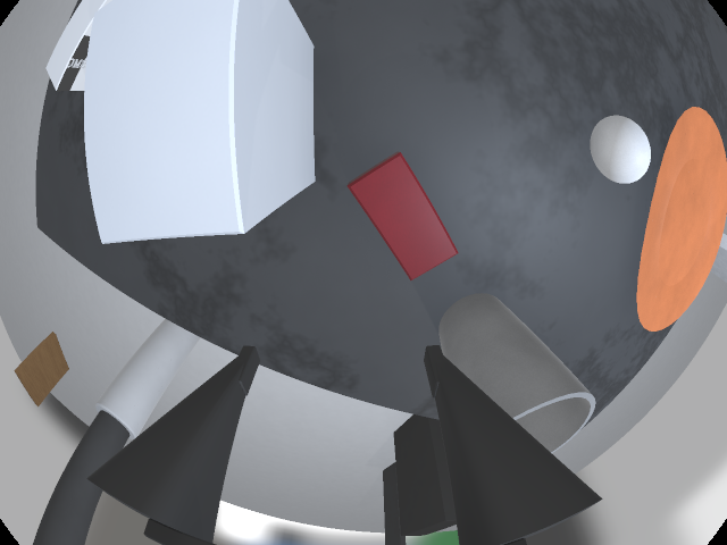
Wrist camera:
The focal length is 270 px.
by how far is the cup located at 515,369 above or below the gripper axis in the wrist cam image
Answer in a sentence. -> Nudge it 0.6 cm down.
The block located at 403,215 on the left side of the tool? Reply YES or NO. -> NO
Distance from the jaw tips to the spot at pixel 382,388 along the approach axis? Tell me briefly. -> 6.5 cm.
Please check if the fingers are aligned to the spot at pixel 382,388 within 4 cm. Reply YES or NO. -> NO
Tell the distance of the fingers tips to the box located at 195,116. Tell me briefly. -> 9.2 cm.
